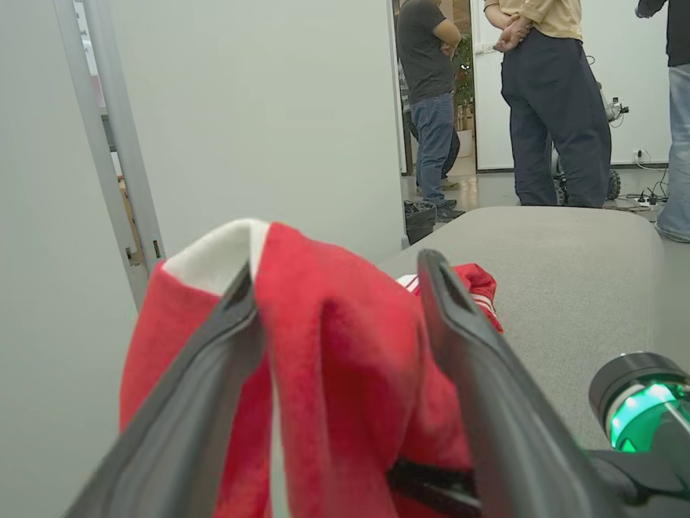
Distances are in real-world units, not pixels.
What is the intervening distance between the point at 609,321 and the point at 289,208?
2.405 ft

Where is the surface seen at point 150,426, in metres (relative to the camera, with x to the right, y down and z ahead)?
(-0.030, 0.026, 0.060)

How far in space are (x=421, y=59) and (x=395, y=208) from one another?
52.84 inches

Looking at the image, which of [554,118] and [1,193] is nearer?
[1,193]

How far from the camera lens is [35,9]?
1.738ft

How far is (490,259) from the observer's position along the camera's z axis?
0.79 m

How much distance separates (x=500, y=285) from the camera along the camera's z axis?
66.8 cm

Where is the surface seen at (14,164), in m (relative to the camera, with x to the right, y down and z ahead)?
(-0.489, -0.140, 0.535)

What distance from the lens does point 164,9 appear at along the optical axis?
69.4 cm

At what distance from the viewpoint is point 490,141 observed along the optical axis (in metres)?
3.55

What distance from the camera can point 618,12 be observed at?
2.90 m

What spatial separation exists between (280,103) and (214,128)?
0.22 m

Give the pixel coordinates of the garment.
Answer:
(343, 362)

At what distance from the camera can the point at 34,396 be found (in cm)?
58.6

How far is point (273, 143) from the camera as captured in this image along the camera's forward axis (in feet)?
3.10

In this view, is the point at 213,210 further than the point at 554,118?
No

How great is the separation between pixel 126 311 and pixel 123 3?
55.2 cm
